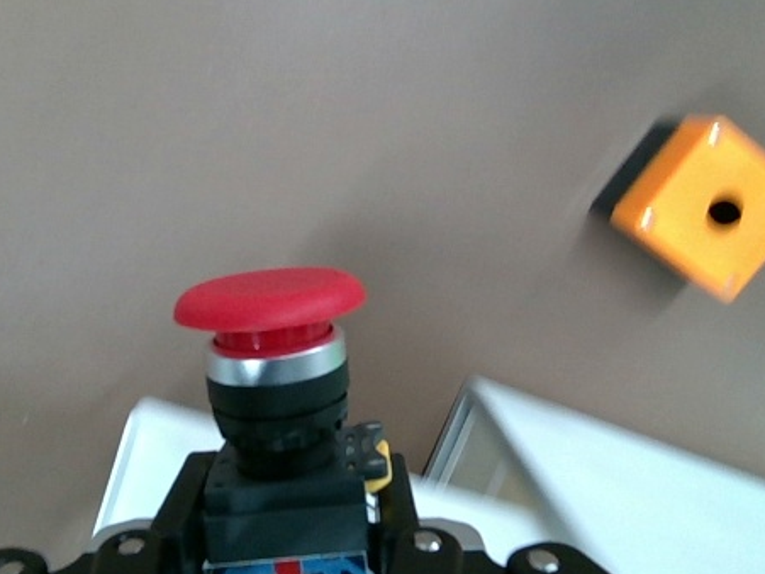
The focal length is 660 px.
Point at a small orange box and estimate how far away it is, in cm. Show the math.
Location: (713, 206)
Edges: (666, 262), (759, 149)
Size in pixels = √((759 - 666)² + (262 - 149)²) = 146 px
True size ≈ 7.9 cm
Distance = focal length × true size / size in pixels = 660 × 7.9 / 146 = 35.7 cm
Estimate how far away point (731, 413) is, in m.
0.47
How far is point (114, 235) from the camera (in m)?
0.42
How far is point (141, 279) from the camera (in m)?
0.43
